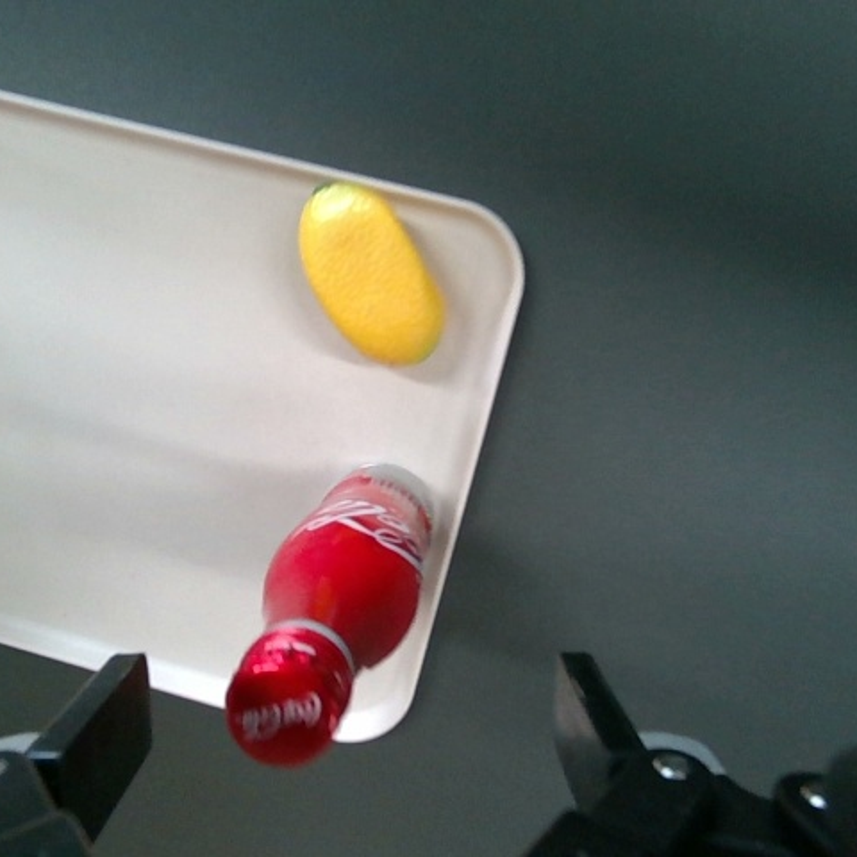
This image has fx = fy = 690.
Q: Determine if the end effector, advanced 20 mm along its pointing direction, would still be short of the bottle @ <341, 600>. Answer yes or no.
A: yes
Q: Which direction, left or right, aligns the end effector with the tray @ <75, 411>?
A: left
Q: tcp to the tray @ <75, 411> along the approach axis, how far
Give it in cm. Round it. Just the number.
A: 20
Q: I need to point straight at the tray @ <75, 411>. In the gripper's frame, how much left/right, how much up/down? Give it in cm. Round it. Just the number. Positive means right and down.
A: [-15, -4]
